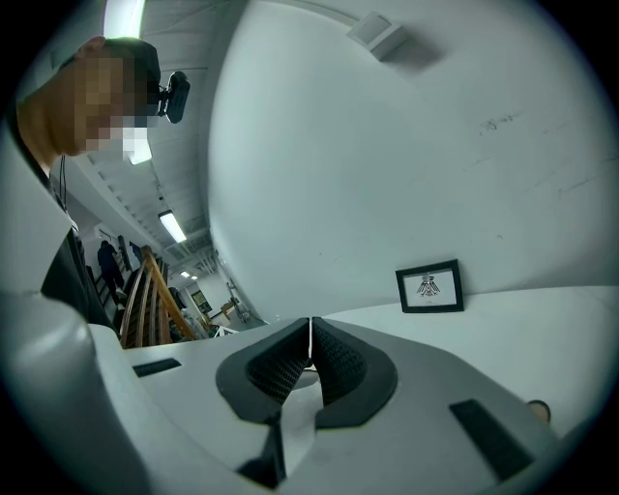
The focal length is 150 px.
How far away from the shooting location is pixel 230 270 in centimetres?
264.8

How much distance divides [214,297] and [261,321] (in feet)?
6.733

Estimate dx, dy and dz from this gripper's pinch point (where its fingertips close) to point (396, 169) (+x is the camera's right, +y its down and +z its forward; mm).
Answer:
(187, -217, 152)

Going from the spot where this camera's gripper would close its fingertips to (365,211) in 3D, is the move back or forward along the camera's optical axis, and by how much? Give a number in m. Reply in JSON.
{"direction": "forward", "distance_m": 0.248}

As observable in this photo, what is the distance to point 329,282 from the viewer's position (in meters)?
0.592

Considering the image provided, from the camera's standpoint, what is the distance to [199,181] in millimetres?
1726

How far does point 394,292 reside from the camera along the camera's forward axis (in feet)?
1.255

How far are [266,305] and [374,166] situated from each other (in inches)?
71.61

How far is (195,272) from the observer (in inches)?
143.25

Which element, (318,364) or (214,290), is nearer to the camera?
(318,364)

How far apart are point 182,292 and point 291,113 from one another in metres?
5.182

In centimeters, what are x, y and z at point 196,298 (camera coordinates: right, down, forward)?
(-343.1, 153.5, 364.9)

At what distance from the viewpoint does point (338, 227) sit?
442 mm

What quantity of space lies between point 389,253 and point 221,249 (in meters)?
2.820

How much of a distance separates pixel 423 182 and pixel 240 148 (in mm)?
804

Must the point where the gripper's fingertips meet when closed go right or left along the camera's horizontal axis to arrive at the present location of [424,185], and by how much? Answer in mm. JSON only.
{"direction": "right", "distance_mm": 233}

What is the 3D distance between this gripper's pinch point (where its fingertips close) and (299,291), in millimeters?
760

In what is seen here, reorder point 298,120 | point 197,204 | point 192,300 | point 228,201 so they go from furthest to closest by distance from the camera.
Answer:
point 192,300 → point 197,204 → point 228,201 → point 298,120

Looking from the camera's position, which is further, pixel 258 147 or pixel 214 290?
pixel 214 290

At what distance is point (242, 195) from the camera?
838mm

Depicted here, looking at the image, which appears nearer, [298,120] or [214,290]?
[298,120]

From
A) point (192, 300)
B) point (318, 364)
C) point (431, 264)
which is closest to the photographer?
point (318, 364)

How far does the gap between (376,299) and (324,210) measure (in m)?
0.337

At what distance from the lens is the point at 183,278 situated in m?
3.465

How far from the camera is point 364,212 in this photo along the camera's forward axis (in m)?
0.358

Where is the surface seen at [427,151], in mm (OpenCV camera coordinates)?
(221, -181, 198)

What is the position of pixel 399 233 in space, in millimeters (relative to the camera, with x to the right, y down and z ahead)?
(213, -34, 313)
